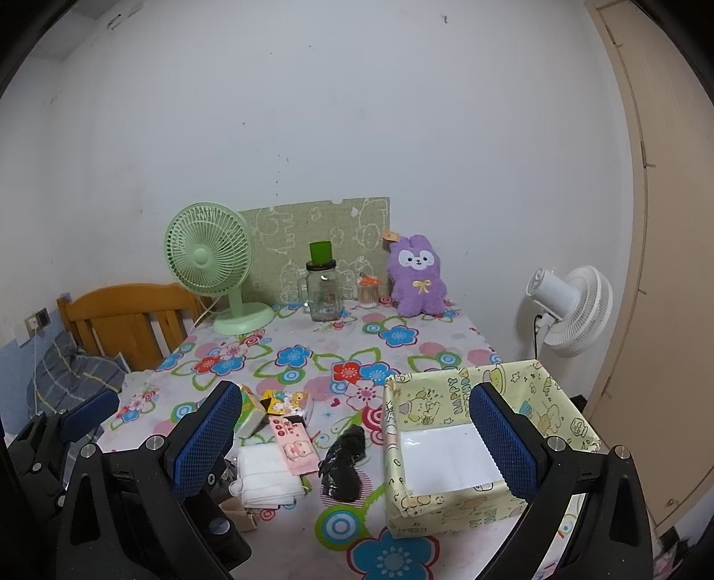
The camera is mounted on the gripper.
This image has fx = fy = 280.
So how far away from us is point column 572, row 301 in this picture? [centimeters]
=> 59.1 centimeters
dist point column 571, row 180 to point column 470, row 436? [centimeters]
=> 89.2 centimeters
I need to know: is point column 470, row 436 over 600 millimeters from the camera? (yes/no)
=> No
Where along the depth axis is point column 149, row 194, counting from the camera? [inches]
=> 25.0 inches
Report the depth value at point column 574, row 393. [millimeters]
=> 997 millimeters
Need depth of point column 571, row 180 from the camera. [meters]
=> 0.634 meters
